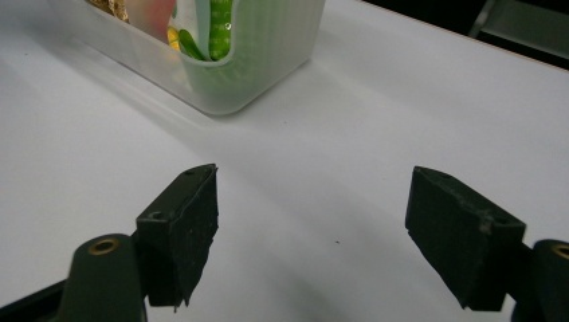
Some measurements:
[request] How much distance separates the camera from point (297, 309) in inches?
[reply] 5.4 inches
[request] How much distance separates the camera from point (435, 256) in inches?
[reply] 3.4 inches
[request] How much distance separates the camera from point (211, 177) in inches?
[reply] 3.6 inches
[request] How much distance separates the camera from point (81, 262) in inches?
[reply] 2.3 inches
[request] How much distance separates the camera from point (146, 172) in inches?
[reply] 7.2 inches
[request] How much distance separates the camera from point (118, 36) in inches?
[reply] 8.6 inches
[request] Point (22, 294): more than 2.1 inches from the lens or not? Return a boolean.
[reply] true
